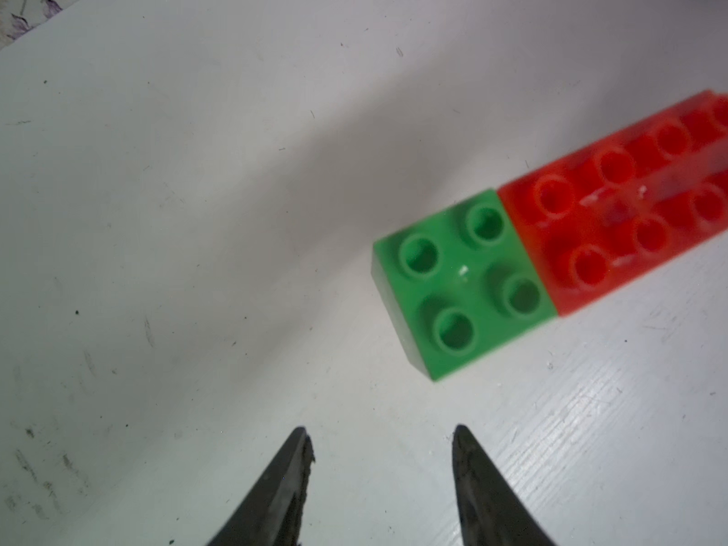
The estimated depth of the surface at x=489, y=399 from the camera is 0.19 meters.
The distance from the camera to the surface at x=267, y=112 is 0.22 meters.
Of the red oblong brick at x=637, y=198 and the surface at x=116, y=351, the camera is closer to the red oblong brick at x=637, y=198.
